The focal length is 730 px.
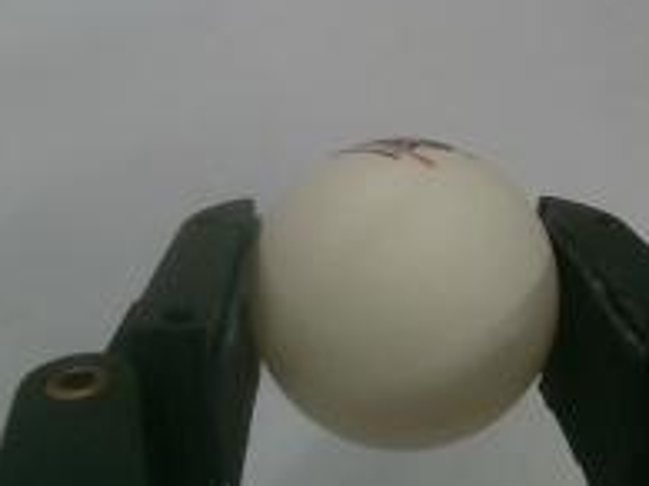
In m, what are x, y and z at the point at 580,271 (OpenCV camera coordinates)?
(0.026, 0.003, 0.074)

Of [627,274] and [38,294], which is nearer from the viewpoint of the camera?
[627,274]

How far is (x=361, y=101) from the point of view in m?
0.25

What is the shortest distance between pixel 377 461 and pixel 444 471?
0.02 metres

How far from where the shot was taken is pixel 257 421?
18.8 cm

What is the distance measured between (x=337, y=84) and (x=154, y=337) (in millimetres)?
195

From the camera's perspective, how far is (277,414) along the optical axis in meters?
0.19

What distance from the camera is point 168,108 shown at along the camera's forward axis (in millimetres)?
230

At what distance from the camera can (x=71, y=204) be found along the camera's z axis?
0.21m

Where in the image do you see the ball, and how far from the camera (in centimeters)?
[404, 301], 7.0 centimeters

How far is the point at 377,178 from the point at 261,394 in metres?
0.13

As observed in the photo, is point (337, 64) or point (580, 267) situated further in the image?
point (337, 64)

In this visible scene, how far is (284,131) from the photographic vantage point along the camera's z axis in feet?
0.77

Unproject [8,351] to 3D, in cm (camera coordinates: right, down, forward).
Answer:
(-8.0, 2.7, 18.3)

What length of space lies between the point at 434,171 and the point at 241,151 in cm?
15.8

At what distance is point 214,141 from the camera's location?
22.8cm

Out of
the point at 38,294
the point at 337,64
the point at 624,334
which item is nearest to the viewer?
the point at 624,334

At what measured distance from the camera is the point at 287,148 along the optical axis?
0.23 m
